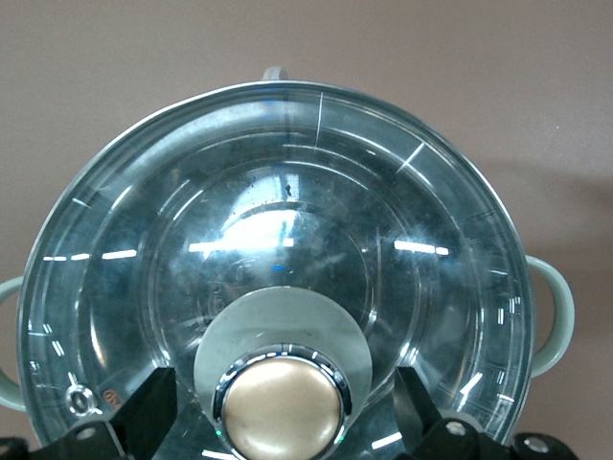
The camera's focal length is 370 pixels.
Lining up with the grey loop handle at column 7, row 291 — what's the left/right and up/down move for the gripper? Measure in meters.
Left: 0.14 m / up: 0.03 m.

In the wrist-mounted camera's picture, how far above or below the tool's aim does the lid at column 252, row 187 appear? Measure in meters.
Up: 0.08 m.

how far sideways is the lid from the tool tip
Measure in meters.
Left: 0.02 m.

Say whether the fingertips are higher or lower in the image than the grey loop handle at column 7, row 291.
Lower.

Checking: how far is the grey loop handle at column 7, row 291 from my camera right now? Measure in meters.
0.18 m.

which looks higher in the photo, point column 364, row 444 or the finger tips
The finger tips.

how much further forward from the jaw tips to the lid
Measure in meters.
0.04 m.

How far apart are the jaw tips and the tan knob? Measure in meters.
0.04 m.

